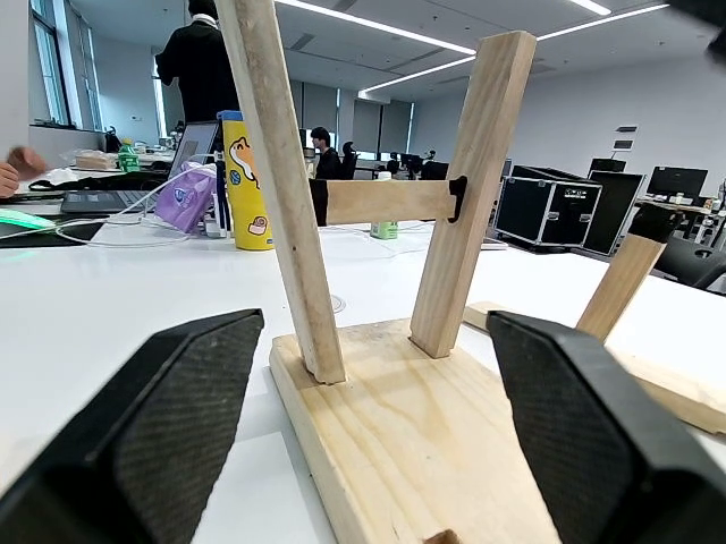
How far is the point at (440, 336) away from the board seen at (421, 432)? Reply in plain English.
I get 8.2 centimetres.
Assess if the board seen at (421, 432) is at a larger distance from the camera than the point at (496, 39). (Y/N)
N
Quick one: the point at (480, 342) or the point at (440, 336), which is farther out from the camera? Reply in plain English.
The point at (480, 342) is farther.
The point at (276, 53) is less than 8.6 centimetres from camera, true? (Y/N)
N
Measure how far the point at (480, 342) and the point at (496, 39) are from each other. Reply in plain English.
I'd say 23.7 centimetres.
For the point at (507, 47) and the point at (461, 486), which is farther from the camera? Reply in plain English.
The point at (507, 47) is farther.
